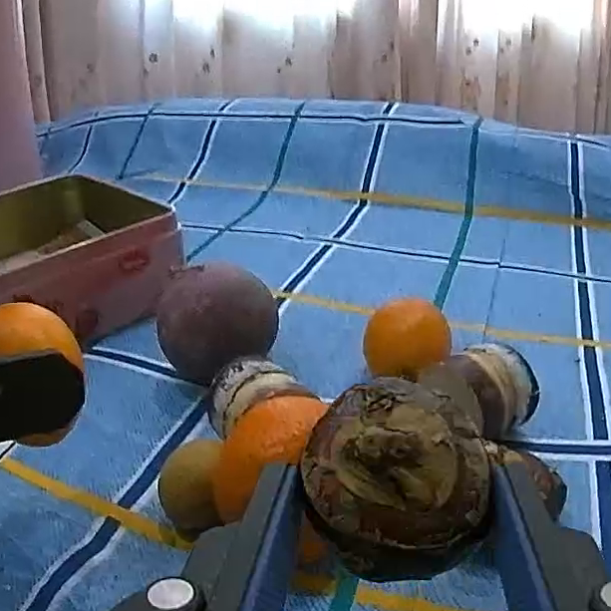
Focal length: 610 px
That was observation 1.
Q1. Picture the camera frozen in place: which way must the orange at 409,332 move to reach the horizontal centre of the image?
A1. Left.

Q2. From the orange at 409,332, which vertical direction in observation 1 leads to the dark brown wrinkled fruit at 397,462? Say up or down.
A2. Down.

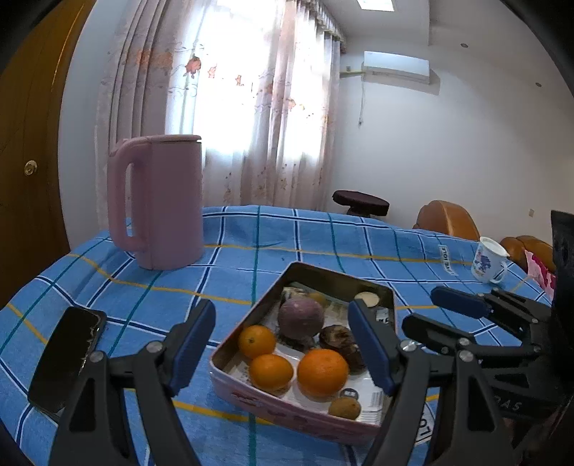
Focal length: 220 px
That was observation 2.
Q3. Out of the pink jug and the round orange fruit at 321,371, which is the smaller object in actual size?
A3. The round orange fruit.

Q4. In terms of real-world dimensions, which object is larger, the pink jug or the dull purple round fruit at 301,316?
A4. The pink jug.

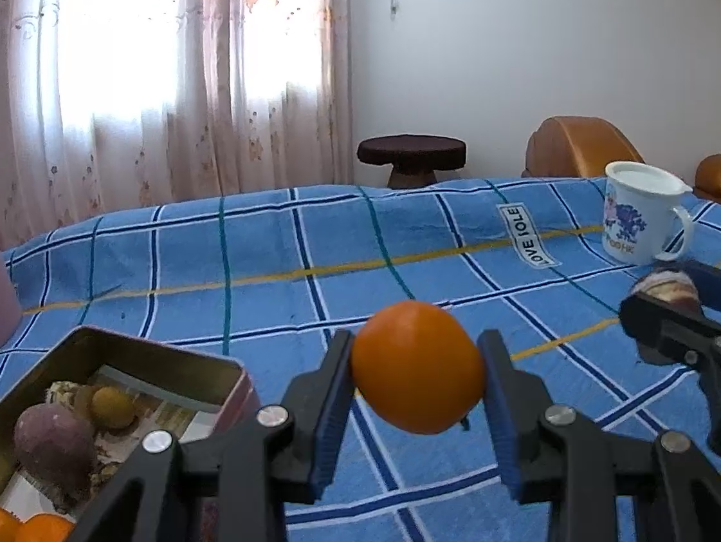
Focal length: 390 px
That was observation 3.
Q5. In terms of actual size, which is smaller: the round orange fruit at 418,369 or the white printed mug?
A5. The round orange fruit.

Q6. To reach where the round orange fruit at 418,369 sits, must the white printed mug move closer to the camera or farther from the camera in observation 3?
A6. Closer.

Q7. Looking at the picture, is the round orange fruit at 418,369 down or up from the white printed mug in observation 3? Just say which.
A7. Down.

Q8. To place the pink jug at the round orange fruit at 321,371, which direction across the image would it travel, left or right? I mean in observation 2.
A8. Right.

